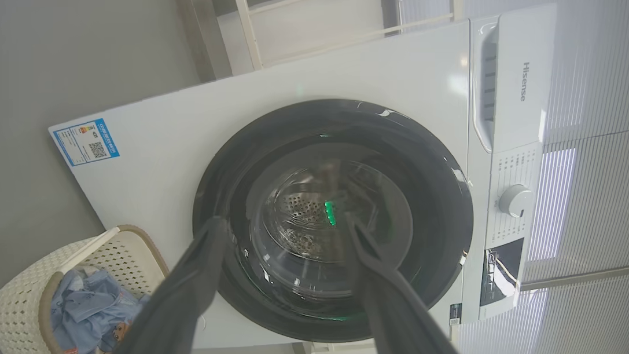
Input: Please check if the dial at pixel x=515, y=201's width goes beyond 4 inches. (Y/N)
Output: N.
Input: What is the Euclidean distance between the door at pixel x=441, y=201 and the basket at pixel x=13, y=329, in inches? A rough figure will do.
Output: 24
Input: Of the two, the dial at pixel x=515, y=201 and the basket at pixel x=13, y=329, which is closest to the camera?
Output: basket
Input: What's the distance from my viewpoint to the door at pixel x=441, y=201, in inches? A rough figure will do.
Output: 17
